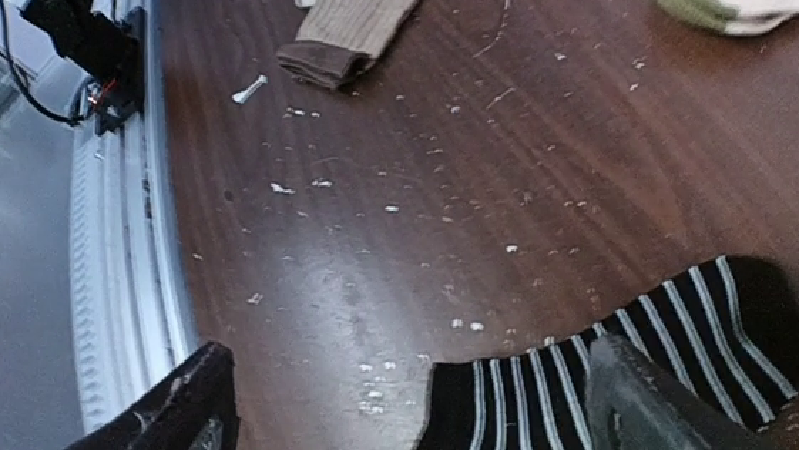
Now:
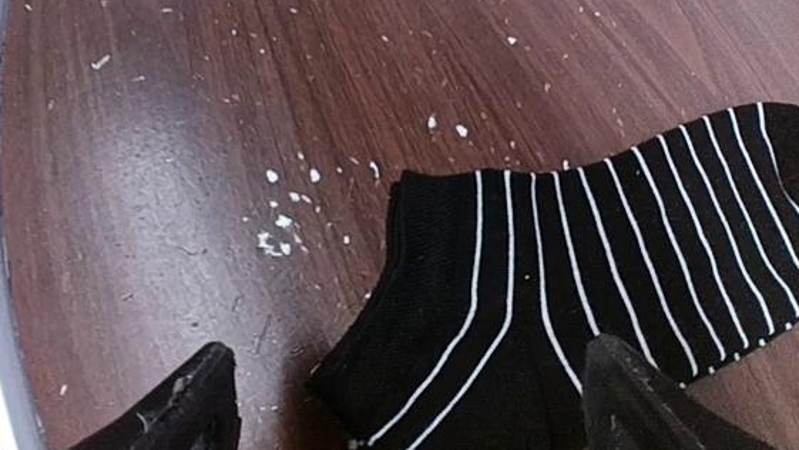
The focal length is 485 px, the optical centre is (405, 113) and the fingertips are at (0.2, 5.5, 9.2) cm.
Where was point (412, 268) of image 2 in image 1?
[438, 422]
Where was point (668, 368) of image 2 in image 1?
out of view
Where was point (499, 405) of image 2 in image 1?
out of view
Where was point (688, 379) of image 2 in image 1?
out of view
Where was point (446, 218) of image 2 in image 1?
[457, 392]
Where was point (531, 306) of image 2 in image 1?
[513, 442]
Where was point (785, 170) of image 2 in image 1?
[745, 313]
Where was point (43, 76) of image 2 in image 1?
[219, 307]
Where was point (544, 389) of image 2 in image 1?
out of view
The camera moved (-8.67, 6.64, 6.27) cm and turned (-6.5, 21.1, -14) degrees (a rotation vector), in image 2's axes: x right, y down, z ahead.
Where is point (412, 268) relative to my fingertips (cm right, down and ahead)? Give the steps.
Same point in image 1: (438, 422)
Lens distortion: large, but it mostly cancels out here
With the camera's turn undone = (438, 422) rotated by (6.5, -21.1, 14) degrees = (188, 345)
Shift in x = 188 - 412 = -224 px
Pixels from centre = 188 - 405 = -217 px
Depth = (focal length * move right - pixels from centre * move ahead) / shift = (485 * (-8.67) - (-217) * 6.27) / (-224) = (-4204.95 - (-1360.59)) / (-224) = -2844.36 / (-224) = 12.7 cm
Right of the camera = (x - centre x) * depth / focal length = (412 - 405) * 12.7 / 485 = 0.2 cm
Down from the camera = (y - centre y) * depth / focal length = (268 - 113) * 12.7 / 485 = 4.1 cm
Offset = (right, down, depth) - fingertips = (0.2, 4.1, 12.7) - (0.2, 5.5, 9.2) = (0.0, -1.4, 3.5) cm
Would closing now pinch that exact spot? no
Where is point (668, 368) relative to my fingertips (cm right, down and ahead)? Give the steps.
Same point in image 1: out of view, so can't triangulate
Depth by eye ≈ 11.2 cm
Right of the camera ≈ 7.6 cm
Down from the camera ≈ 7.4 cm
Offset = (right, down, depth) - fingertips = (7.6, 7.4, 11.2) - (0.2, 5.5, 9.2) = (7.4, 1.9, 2.0) cm
Would closing now pinch that exact spot? no
